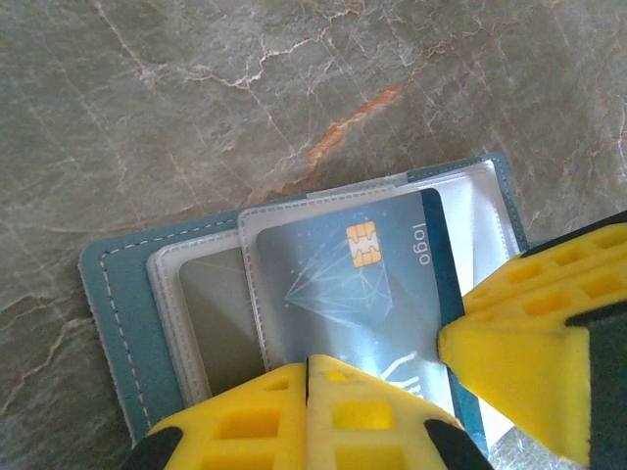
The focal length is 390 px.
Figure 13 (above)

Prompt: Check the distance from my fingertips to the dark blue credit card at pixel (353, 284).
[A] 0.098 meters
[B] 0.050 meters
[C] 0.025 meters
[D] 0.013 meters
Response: [C]

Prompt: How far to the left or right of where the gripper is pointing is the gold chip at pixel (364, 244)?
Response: right: 0.013 meters

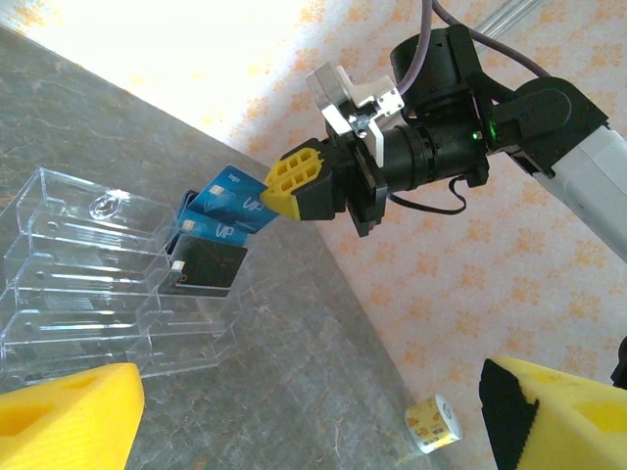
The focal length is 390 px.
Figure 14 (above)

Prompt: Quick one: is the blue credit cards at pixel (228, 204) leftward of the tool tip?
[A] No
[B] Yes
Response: [B]

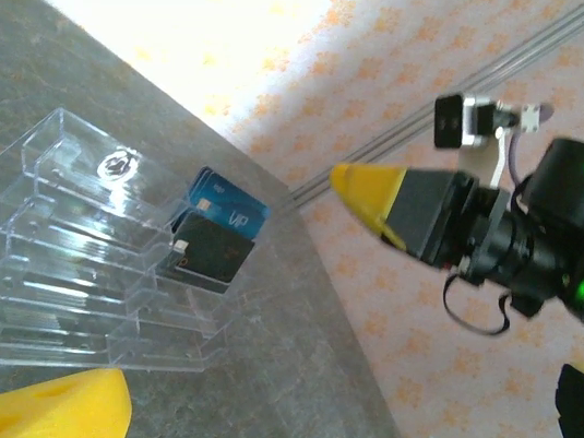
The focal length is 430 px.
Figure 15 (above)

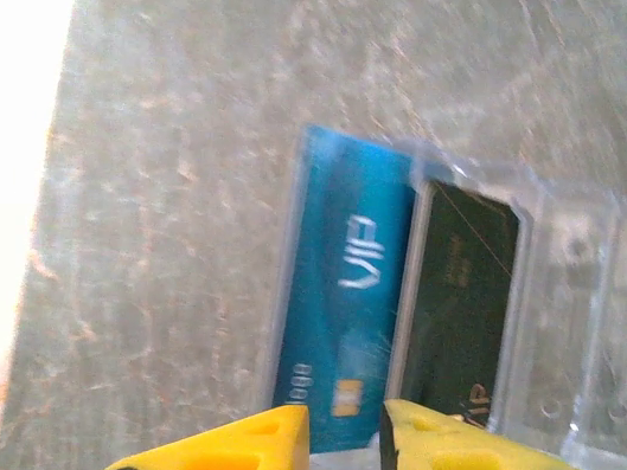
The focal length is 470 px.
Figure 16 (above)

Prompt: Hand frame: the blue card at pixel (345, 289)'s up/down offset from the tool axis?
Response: up: 0.005 meters

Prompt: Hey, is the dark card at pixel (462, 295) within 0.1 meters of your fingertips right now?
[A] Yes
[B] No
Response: [A]

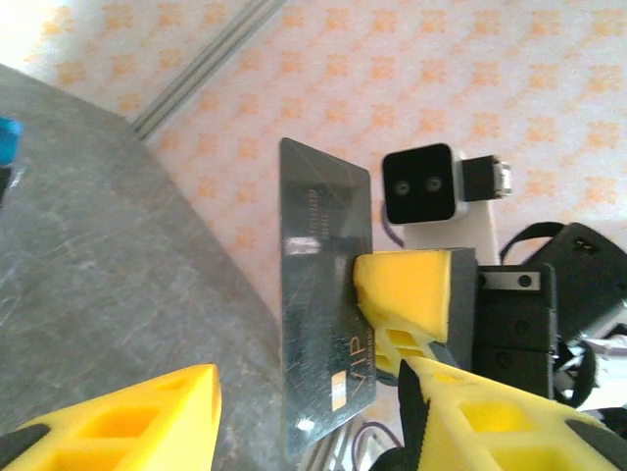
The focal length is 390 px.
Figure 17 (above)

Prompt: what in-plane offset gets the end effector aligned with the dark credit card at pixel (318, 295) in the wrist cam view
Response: right: 0.001 meters and up: 0.006 meters

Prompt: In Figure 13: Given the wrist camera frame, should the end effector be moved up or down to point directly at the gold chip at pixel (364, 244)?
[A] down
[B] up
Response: [B]

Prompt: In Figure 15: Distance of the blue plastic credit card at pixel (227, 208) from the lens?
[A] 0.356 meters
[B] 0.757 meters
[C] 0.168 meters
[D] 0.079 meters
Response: [A]

